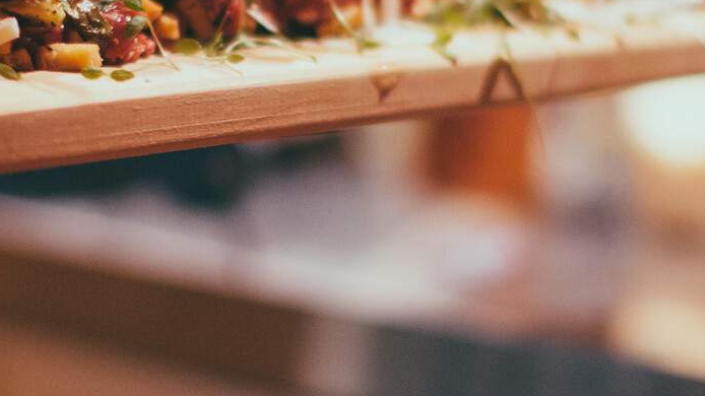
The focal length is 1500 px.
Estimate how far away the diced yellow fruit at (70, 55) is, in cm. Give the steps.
Endpoints: (38, 58), (101, 57)
Real span ~ 2.5 cm
Span in pixels = sqrt((101 - 38)**2 + (58 - 57)**2) = 63 px
Distance from the camera = focal length * real span / span in pixels = 1500 * 2.5 / 63 = 59.5 cm
